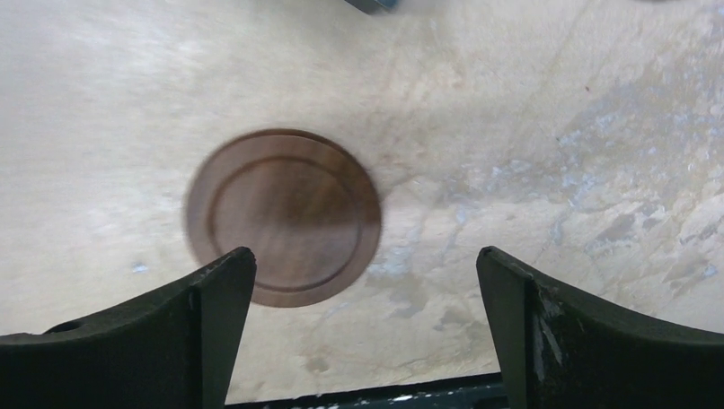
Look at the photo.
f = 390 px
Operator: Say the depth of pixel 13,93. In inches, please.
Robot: 6.1in.
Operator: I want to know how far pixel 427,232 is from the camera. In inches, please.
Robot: 7.8in.
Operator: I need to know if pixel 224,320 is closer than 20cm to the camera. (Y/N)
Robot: Y.
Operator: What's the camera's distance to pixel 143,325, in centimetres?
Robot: 7.8cm.
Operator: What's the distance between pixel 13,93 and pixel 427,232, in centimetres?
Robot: 18.4cm.
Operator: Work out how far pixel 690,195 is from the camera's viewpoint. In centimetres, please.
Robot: 20.5cm.
